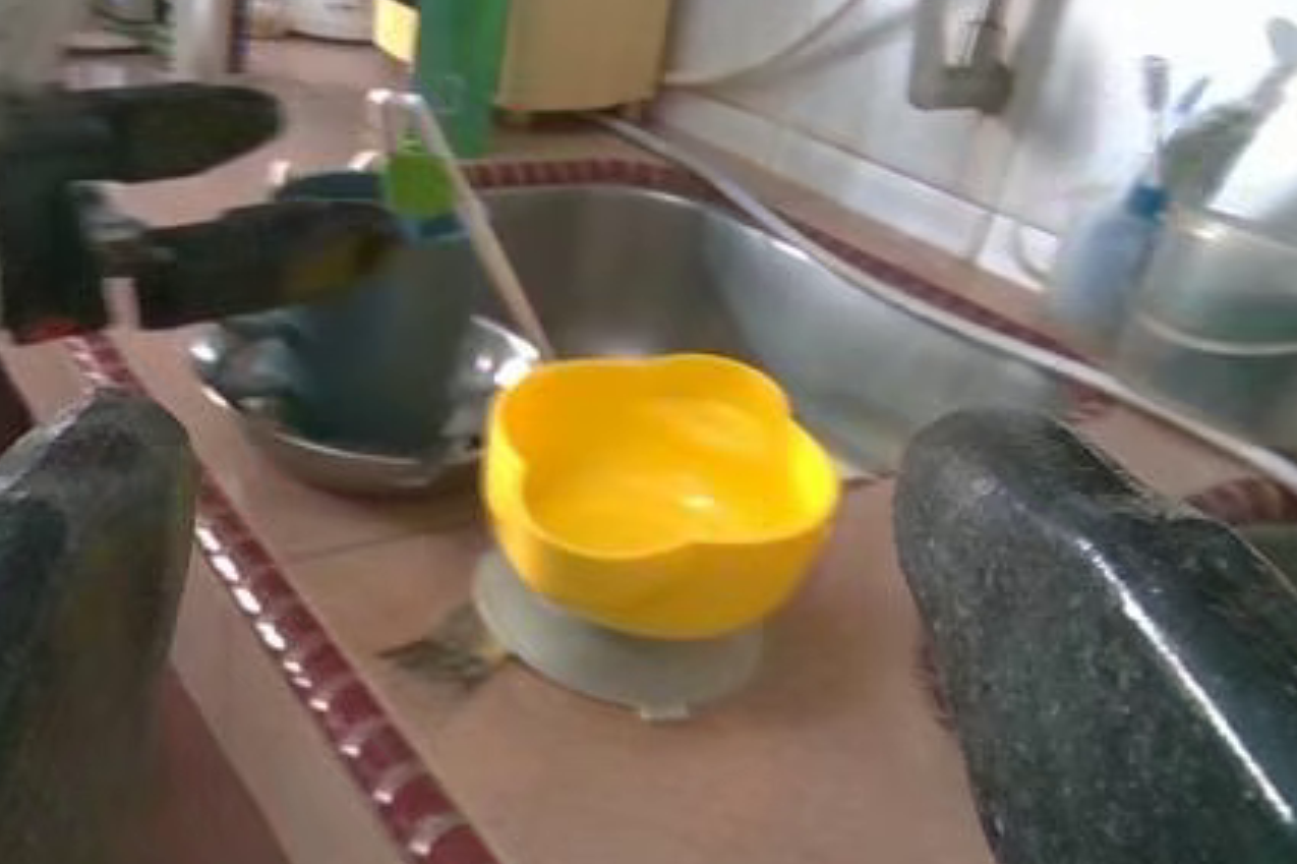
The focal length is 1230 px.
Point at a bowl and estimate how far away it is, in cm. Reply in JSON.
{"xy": [657, 490], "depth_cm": 42.6}
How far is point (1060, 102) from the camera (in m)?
0.741
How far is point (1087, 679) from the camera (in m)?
0.072
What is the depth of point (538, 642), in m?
0.369
